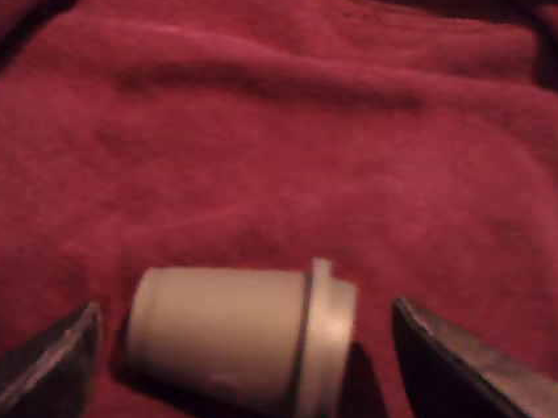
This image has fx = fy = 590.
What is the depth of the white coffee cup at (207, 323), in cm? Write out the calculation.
Real size ≈ 4.3 cm
Opposite edges: (133, 305), (345, 358)
Size in the image = √((345 - 133)² + (358 - 305)²) = 219 px
Distance from the camera = focal length × real size / size in the image = 590 × 4.3 / 219 = 11.6 cm
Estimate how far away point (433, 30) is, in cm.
20.2
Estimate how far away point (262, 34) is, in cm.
18.9
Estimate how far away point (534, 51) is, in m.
0.197
